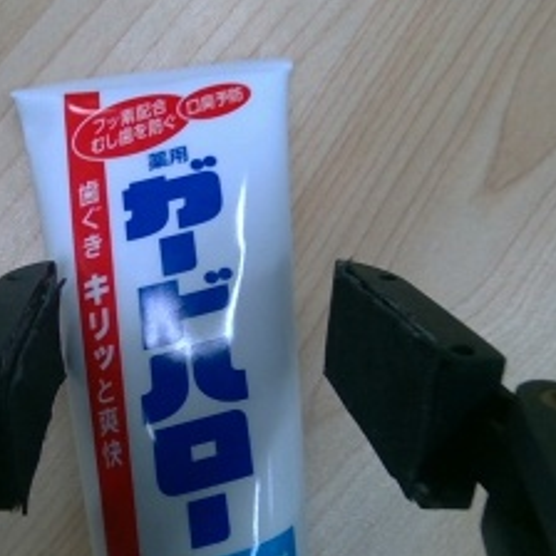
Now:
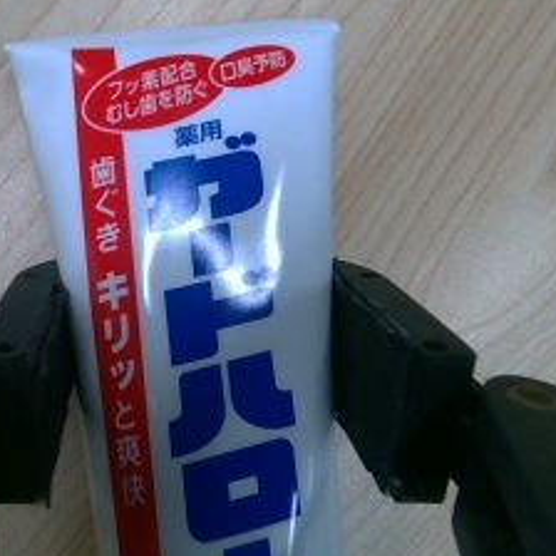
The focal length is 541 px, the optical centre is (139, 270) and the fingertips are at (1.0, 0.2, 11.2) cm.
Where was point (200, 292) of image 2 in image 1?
[168, 288]
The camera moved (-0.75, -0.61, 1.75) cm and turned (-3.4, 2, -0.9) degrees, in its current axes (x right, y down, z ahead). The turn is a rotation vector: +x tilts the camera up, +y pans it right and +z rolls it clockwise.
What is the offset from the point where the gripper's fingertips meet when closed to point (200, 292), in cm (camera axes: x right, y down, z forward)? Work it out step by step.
Match in image 1: (168, 288)
Lens distortion: small
Without the rotation = (168, 288) rotated by (3.4, -2, 0.9) degrees = (149, 256)
Parallax in x = 149 - 200 = -51 px
Pixels from centre = 149 - 139 = 10 px
Depth = (focal length · move right - pixels from centre · move ahead) / parallax = (541 · (-0.75) - 10 · 1.75) / (-51) = (-405.75 - 17.5) / (-51) = -423.25 / (-51) = 8.3 cm
Right of the camera = (x - centre x) · depth / focal length = (200 - 139) · 8.3 / 541 = 0.9 cm
Down from the camera = (y - centre y) · depth / focal length = (292 - 270) · 8.3 / 541 = 0.3 cm
From the fingertips = (right, down, depth) - fingertips = (0.9, 0.3, 8.3) - (1.0, 0.2, 11.2) = (-0.1, 0.1, -2.9) cm
Between the fingers? maybe
